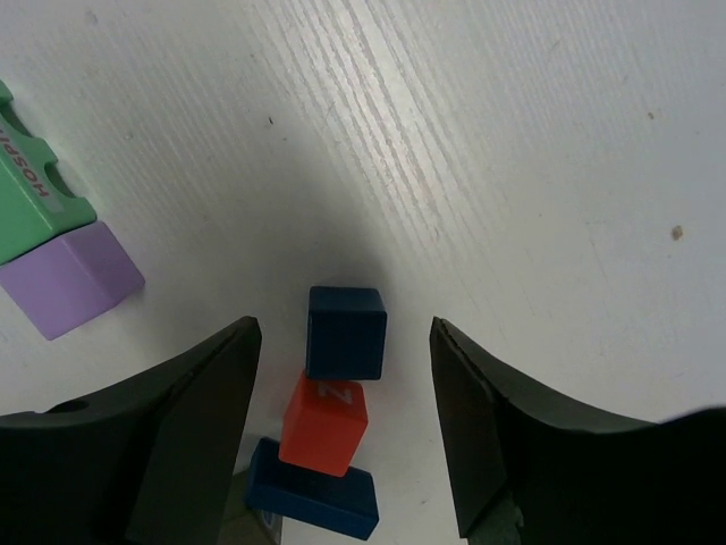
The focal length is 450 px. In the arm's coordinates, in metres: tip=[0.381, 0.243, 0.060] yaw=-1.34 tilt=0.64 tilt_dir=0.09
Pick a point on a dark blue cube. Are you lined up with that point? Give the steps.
Dark blue cube: at (346, 317)
Where the gripper would land if it went straight down: (341, 311)
Error right in the picture ≈ 0.001 m
Error up in the picture ≈ -0.002 m
Picture right, in the arm's axes = (cos(yaw), sin(yaw)) = (cos(-1.34), sin(-1.34)) = (0.229, -0.973)
Picture up, in the arm's axes = (-sin(yaw), cos(yaw)) = (0.973, 0.229)
Move = error right × picture right + error up × picture up = 0.001 × (0.229, -0.973) + (-0.002) × (0.973, 0.229) = (-0.002, -0.001) m
New position = tip + move = (0.381, 0.243) + (-0.002, -0.001) = (0.379, 0.242) m
Length of the move = √((-0.002)² + (-0.001)²) = 0.002 m
Lined up (within 0.02 m)? 0.002 < 0.02, so yes
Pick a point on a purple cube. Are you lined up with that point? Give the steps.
Purple cube: at (79, 275)
Where the gripper would land if it went straight down: (341, 311)
Error right in the picture ≈ -0.092 m
Error up in the picture ≈ 0.016 m
Picture right, in the arm's axes = (cos(yaw), sin(yaw)) = (cos(-1.34), sin(-1.34)) = (0.229, -0.973)
Picture up, in the arm's axes = (-sin(yaw), cos(yaw)) = (0.973, 0.229)
Move = error right × picture right + error up × picture up = -0.092 × (0.229, -0.973) + 0.016 × (0.973, 0.229) = (-0.005, 0.093) m
New position = tip + move = (0.381, 0.243) + (-0.005, 0.093) = (0.376, 0.336) m
Length of the move = √((-0.005)² + 0.093²) = 0.093 m
Lined up (within 0.02 m)? 0.093 ≥ 0.02, so no
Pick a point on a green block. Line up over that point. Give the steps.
Green block: at (39, 209)
Where the gripper would land if it went straight down: (341, 311)
Error right in the picture ≈ -0.102 m
Error up in the picture ≈ 0.038 m
Picture right, in the arm's axes = (cos(yaw), sin(yaw)) = (cos(-1.34), sin(-1.34)) = (0.229, -0.973)
Picture up, in the arm's axes = (-sin(yaw), cos(yaw)) = (0.973, 0.229)
Move = error right × picture right + error up × picture up = -0.102 × (0.229, -0.973) + 0.038 × (0.973, 0.229) = (0.014, 0.108) m
New position = tip + move = (0.381, 0.243) + (0.014, 0.108) = (0.395, 0.351) m
Length of the move = √(0.014² + 0.108²) = 0.109 m
Lined up already (within 0.02 m)? 0.109 ≥ 0.02, so no
